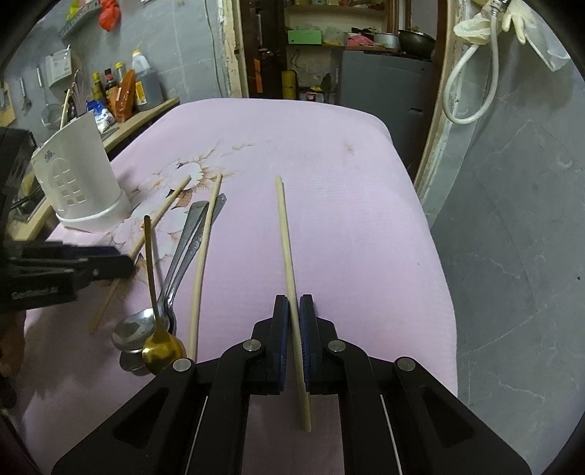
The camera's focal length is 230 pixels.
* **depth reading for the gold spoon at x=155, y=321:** 11.8 centimeters
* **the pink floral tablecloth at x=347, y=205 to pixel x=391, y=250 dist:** 5.5 centimeters
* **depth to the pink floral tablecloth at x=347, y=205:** 18.2 centimeters
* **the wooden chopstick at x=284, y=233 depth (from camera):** 16.7 centimeters
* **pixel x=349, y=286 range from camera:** 13.4 centimeters
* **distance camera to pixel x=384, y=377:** 6.2 centimeters
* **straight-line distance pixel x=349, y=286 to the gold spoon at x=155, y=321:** 12.6 centimeters
